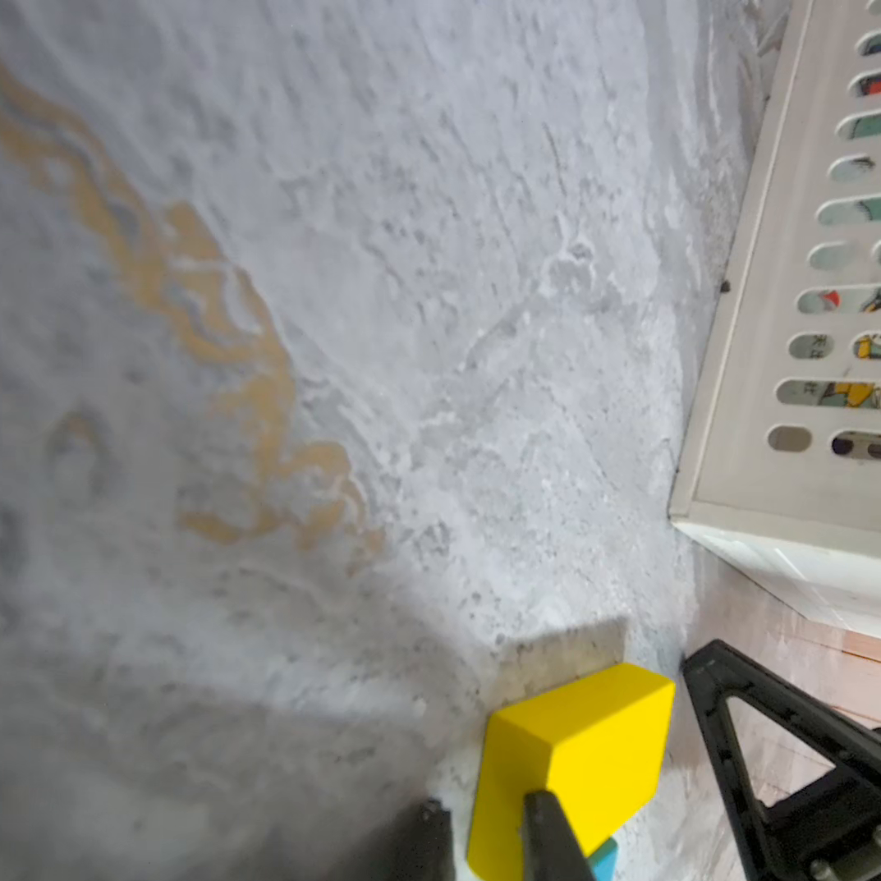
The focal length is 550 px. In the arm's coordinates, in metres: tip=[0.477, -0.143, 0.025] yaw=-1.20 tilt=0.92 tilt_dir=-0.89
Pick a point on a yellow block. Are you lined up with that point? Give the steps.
Yellow block: pixel (575, 744)
Going straight down, the gripper lands at: (452, 794)
Gap right in the picture ≈ 0.017 m
Gap up in the picture ≈ 0.007 m
Picture right, in the arm's axes = (cos(yaw), sin(yaw)) = (cos(-1.20), sin(-1.20)) = (0.362, -0.932)
Picture up, in the arm's axes = (-sin(yaw), cos(yaw)) = (0.932, 0.362)
Move = gap right × picture right + gap up × picture up = 0.017 × (0.362, -0.932) + 0.007 × (0.932, 0.362) = (0.013, -0.013) m
Target = tip + move = (0.477, -0.143) + (0.013, -0.013) = (0.490, -0.156) m
Distance to move = √(0.013² + (-0.013)²) = 0.018 m
Lined up (within 0.02 m)? 0.018 < 0.02, so yes
